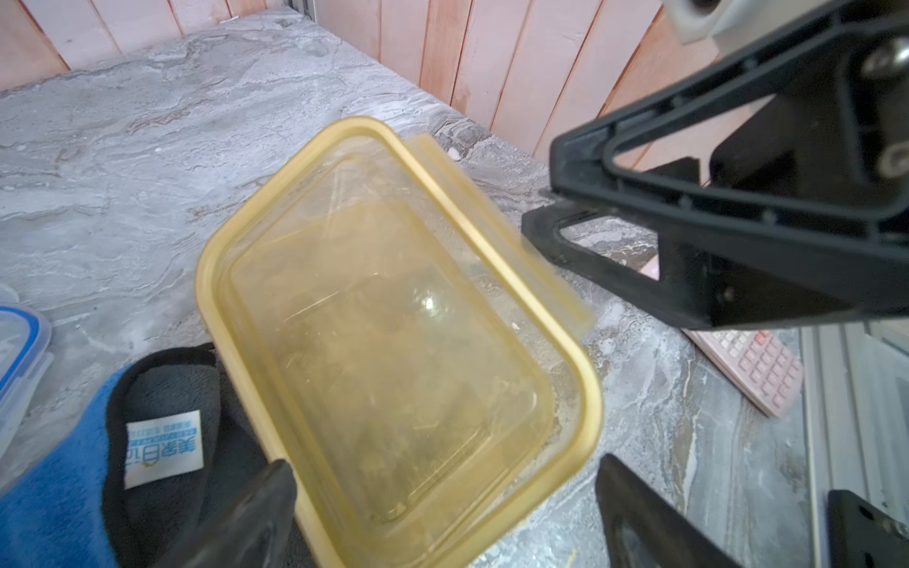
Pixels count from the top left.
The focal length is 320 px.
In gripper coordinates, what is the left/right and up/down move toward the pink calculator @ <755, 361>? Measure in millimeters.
Shift 268 millimeters right and 87 millimeters down.
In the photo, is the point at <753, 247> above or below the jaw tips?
The point at <753, 247> appears above the jaw tips in the photo.
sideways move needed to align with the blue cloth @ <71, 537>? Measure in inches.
I'd say 5.9 inches left.
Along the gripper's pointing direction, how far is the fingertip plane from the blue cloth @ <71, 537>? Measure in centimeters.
Around 0.9 centimeters to go.
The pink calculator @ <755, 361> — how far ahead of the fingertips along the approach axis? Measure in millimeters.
I'd say 157 millimeters.
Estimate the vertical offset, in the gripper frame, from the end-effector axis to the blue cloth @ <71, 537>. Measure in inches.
It's 2.0 inches down.
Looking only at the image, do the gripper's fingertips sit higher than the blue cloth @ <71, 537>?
Yes.
